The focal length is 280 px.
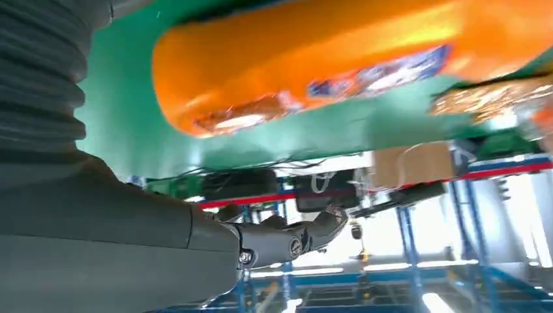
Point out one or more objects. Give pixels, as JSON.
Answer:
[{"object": "bottle", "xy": [313, 59]}]

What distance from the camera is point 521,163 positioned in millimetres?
2089

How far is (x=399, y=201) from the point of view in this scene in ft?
2.888
